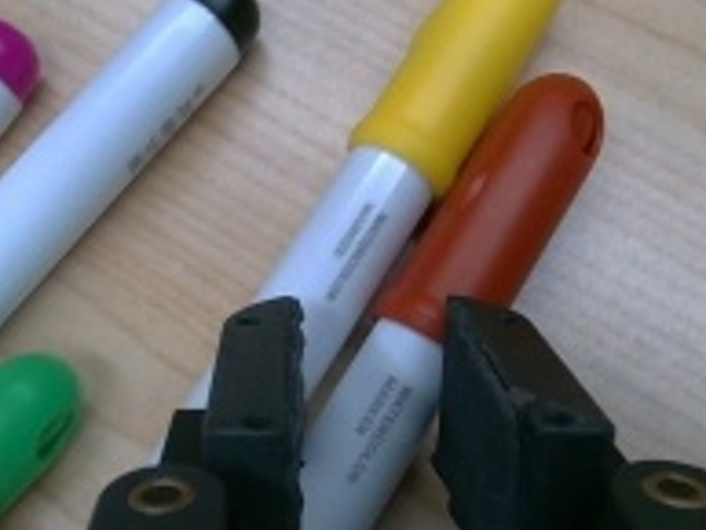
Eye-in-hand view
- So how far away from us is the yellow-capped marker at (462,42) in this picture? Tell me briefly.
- Roughly 5 in.
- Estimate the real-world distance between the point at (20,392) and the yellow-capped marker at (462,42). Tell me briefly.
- Around 3 in.
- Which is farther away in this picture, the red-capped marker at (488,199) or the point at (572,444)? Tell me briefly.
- That's the red-capped marker at (488,199).
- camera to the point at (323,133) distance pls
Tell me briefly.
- Approximately 5 in.
